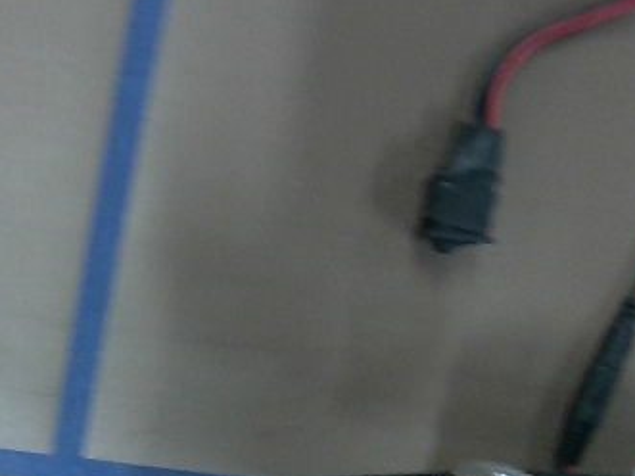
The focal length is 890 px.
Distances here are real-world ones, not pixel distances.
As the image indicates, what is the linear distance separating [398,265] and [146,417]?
0.093 metres

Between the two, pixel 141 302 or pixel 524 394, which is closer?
pixel 141 302

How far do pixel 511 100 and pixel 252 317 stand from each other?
10.5 centimetres

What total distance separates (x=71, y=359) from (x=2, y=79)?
0.085 m

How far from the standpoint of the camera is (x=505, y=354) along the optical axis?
29.6 centimetres

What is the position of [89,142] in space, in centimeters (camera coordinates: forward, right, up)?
(26.2, -6.7, 2.8)

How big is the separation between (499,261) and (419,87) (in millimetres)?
62

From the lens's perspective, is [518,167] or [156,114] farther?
[518,167]

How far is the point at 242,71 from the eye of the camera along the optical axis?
26.6 centimetres

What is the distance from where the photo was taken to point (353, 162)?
0.276 metres

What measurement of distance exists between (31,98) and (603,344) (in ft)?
0.651

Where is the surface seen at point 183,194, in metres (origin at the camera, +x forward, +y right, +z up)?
(0.269, -0.040, 0.013)

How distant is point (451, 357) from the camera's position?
0.958 ft

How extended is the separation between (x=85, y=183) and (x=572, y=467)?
7.40 inches

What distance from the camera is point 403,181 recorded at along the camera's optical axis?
0.920 feet

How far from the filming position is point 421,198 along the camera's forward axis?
0.926 ft

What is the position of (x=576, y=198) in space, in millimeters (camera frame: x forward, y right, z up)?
(293, 84, 12)

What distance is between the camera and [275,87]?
0.881 ft

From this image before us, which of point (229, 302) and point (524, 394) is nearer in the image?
point (229, 302)

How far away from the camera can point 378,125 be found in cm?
27.6

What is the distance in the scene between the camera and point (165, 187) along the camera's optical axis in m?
0.268
